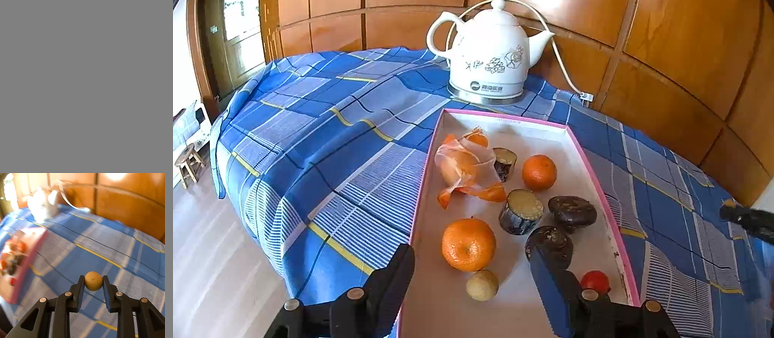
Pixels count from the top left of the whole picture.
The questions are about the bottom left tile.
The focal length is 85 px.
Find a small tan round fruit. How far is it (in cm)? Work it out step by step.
Pixel: (93, 283)
Edge pixels: (93, 271), (93, 291)
Size in the image = 291 - 271 = 20 px
True size ≈ 2.7 cm
Depth = focal length × true size / size in the image = 85 × 2.7 / 20 = 11.5 cm
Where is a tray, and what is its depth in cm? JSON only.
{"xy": [26, 258], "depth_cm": 21.3}
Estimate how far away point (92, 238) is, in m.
0.308
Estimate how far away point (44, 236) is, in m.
0.287
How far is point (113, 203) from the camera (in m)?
0.342
